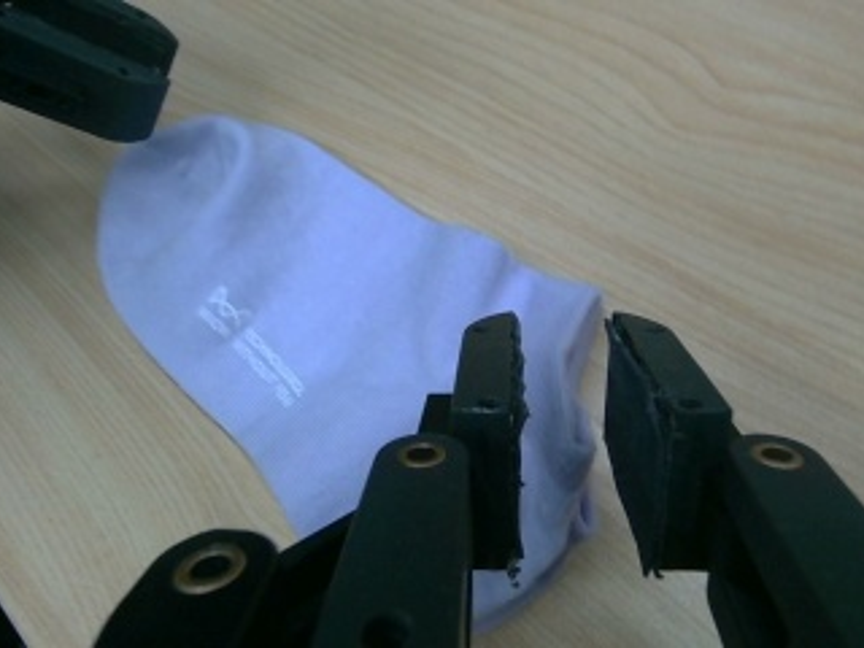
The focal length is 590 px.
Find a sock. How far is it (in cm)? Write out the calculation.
Pixel: (290, 325)
Opposite edges: (276, 497), (421, 216)
Span in the image = sqrt((421 - 276)**2 + (497 - 216)**2) = 316 px
Real span ~ 9.0 cm
Distance = focal length * real span / span in the image = 590 * 9.0 / 316 = 16.8 cm
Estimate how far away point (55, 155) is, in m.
0.22
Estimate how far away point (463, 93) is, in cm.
21.0
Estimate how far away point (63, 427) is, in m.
0.17
